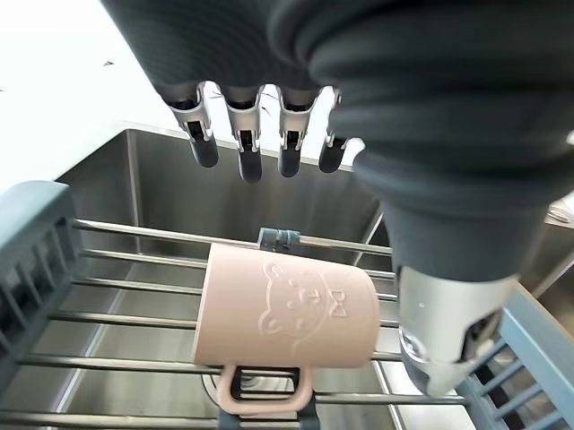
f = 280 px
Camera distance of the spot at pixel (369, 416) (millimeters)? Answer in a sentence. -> The photo places the spot at pixel (369, 416) at a depth of 326mm.
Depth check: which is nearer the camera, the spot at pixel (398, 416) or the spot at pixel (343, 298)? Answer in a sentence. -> The nearer to the camera, of the spot at pixel (398, 416) and the spot at pixel (343, 298), is the spot at pixel (343, 298).
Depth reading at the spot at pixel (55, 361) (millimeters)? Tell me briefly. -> The spot at pixel (55, 361) sits 192mm from the camera.
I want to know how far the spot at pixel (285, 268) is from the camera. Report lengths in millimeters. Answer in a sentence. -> The spot at pixel (285, 268) has a depth from the camera of 181mm.
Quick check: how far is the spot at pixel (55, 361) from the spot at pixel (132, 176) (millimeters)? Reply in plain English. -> Straight-line distance, the spot at pixel (55, 361) to the spot at pixel (132, 176): 235mm.
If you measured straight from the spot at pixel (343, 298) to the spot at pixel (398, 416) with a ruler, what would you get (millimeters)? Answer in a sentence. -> The straight-line distance between the spot at pixel (343, 298) and the spot at pixel (398, 416) is 237mm.
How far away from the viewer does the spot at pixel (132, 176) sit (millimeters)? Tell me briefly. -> The camera depth at the spot at pixel (132, 176) is 360mm.
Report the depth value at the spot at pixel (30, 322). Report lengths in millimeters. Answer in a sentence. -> Seen from the camera, the spot at pixel (30, 322) lies at a depth of 193mm.
